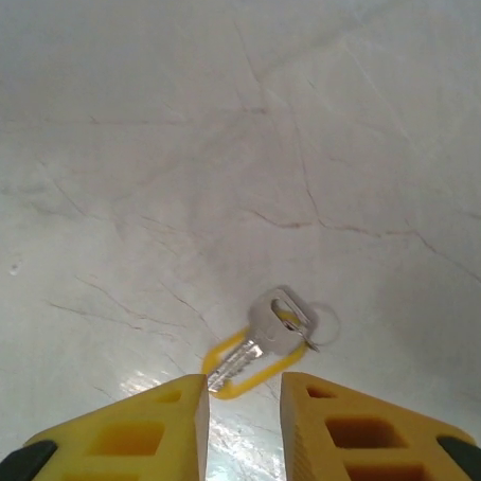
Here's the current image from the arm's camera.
> Report the depth value at the keys at x=271, y=325.
16.9 cm.
> Where does the keys at x=271, y=325 sit laterally compared with the fingertips?
1.2 cm to the right.
